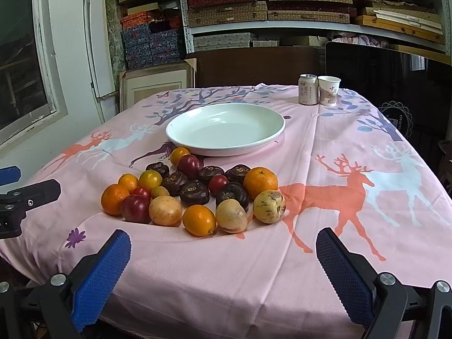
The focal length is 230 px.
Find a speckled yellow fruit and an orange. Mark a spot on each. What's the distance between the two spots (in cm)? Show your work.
Speckled yellow fruit: at (267, 207), depth ≈ 25.7 cm
Orange: at (199, 222), depth ≈ 25.2 cm
Difference in the image plane ≈ 7.9 cm
Depth difference = 25.7 - 25.2 = 0.5 cm
Straight-line distance = √(difference in the image plane² + depth difference²) = √(7.9² + 0.5²) = 7.9 cm
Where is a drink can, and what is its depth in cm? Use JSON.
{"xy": [307, 82], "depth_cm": 63.0}
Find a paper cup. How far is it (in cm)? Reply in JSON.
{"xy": [328, 84], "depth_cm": 60.3}
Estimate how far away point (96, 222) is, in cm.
27.2
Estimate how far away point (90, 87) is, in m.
1.418
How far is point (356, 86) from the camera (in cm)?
116.2
